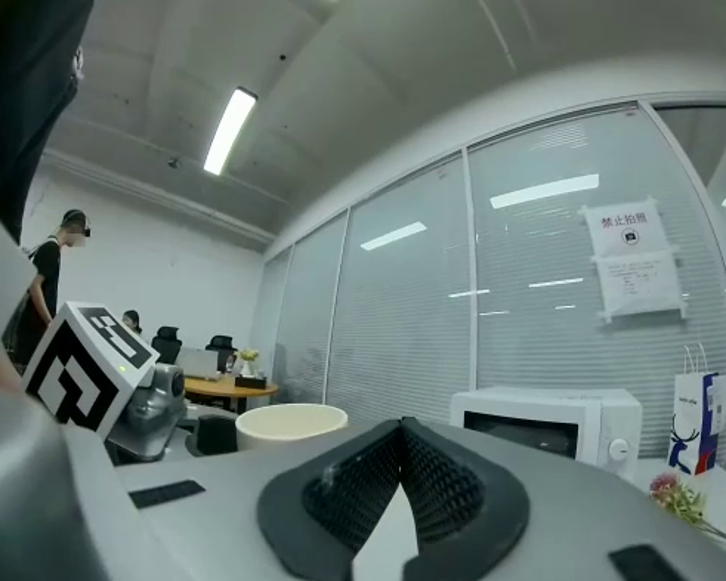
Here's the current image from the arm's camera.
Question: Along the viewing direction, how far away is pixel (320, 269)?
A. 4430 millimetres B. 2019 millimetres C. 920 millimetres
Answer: B

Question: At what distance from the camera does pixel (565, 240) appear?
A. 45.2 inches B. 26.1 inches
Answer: B

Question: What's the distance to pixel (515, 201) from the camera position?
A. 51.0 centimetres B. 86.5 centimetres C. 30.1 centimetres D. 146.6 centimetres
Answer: B

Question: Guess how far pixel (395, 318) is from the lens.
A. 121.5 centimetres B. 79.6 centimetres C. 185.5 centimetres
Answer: A

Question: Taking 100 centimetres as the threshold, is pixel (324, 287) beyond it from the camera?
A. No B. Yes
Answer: B

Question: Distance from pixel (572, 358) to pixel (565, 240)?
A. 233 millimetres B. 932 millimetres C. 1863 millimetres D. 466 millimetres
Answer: D

